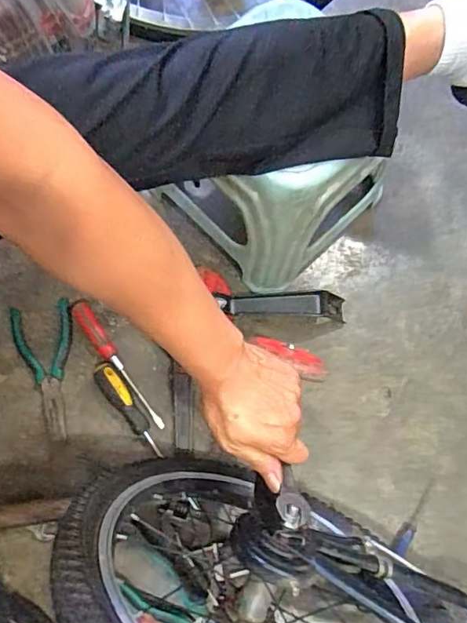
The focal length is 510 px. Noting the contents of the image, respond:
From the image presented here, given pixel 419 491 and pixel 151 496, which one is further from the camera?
pixel 419 491

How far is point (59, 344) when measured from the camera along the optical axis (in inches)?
27.40

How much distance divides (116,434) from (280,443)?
28.8 centimetres

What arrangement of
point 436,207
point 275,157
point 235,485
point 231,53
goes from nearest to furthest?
point 231,53 < point 275,157 < point 235,485 < point 436,207

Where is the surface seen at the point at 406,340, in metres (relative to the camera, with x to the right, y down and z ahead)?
(0.253, 0.043, 0.740)

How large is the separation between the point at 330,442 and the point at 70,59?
54.9 cm

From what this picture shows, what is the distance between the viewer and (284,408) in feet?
1.540

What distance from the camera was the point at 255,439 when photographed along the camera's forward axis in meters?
0.458

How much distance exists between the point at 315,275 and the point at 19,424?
46.2 cm

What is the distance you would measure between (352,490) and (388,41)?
0.541 m

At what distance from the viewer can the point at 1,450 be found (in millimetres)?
660

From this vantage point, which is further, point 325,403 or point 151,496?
point 325,403

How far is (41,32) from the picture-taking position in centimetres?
55.9

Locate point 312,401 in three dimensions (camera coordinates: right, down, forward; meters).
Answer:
(0.112, 0.127, 0.714)

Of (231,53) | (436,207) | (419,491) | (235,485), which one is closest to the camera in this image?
(231,53)

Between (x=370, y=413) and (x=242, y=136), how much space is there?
419 millimetres

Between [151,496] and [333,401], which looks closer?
[151,496]

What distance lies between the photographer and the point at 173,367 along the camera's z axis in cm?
69.5

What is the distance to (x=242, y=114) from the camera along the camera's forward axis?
0.495 metres

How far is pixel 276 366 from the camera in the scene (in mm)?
486

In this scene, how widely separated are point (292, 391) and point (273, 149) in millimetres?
248

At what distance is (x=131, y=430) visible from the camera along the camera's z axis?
66.7cm

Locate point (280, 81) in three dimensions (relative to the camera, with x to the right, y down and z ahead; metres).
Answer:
(0.046, -0.226, 0.498)
